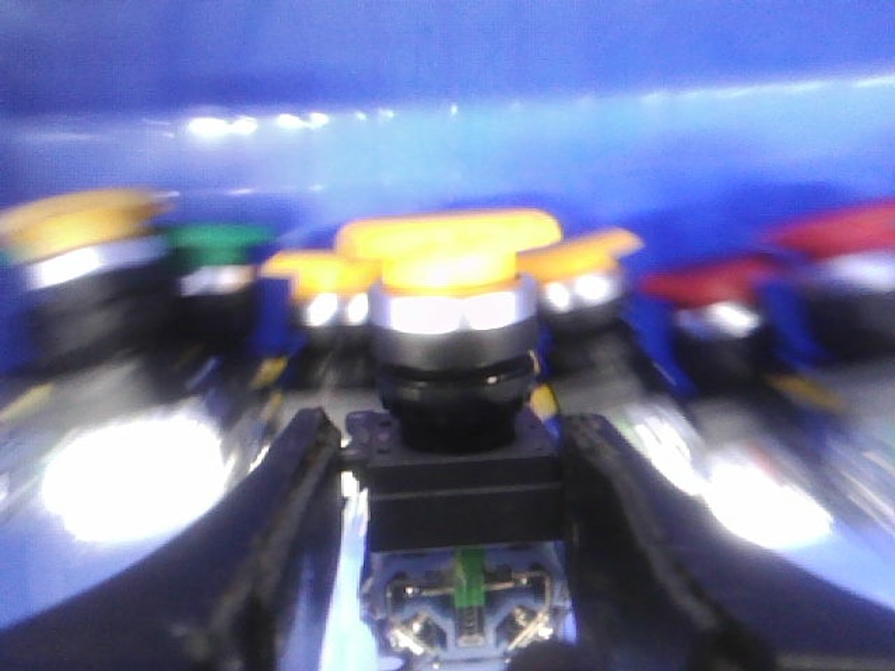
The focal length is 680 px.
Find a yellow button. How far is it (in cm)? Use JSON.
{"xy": [592, 252], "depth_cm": 19.8}
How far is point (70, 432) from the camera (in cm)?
16.5
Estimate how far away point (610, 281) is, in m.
0.199
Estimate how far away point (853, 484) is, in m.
0.171
